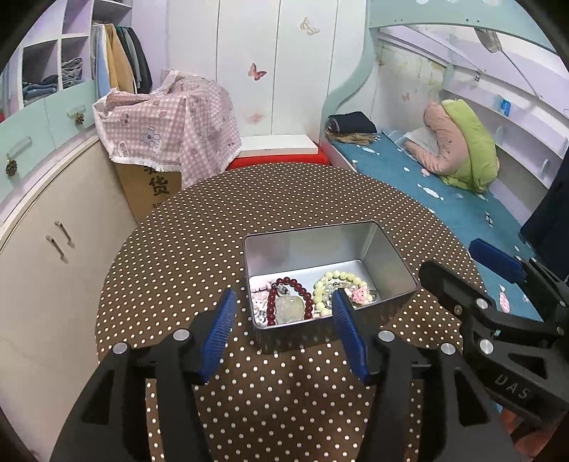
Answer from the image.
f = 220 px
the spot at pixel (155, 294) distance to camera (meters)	0.225
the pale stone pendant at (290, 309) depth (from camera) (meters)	0.214
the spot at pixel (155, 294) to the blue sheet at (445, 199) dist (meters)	1.302
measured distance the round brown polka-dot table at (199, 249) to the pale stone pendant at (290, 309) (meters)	0.149
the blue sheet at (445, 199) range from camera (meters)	0.965
